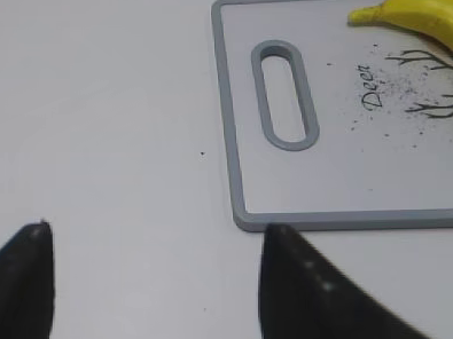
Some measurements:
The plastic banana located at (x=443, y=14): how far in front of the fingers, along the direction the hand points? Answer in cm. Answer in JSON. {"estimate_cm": 34.0}
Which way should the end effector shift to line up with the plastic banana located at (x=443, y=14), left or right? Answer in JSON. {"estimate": "right"}
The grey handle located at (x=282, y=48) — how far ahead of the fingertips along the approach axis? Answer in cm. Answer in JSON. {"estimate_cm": 35.9}
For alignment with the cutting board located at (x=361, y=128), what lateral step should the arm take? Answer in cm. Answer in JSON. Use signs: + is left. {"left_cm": -15.3}
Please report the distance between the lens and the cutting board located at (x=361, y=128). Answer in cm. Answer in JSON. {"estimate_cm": 41.2}
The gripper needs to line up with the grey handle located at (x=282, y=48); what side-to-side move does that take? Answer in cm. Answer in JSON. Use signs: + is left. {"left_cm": -10.9}
